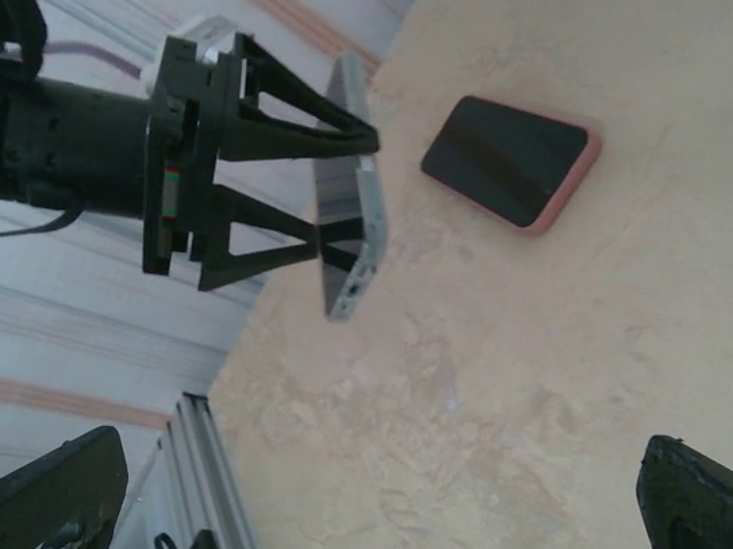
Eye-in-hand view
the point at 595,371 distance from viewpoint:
0.27 m
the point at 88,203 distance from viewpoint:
0.24 m
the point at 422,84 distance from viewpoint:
0.50 m
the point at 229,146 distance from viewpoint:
0.21 m
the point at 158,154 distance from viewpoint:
0.22 m
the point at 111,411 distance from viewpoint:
0.67 m
